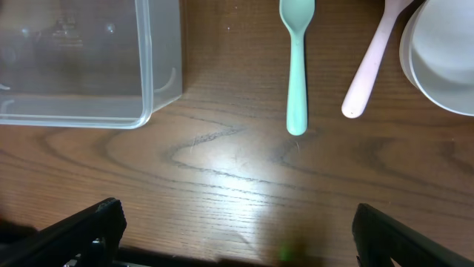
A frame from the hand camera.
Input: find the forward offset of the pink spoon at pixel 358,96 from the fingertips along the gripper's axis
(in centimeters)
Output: 16.3 cm.
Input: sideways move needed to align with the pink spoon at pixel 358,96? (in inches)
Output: Right: 4.8 in.
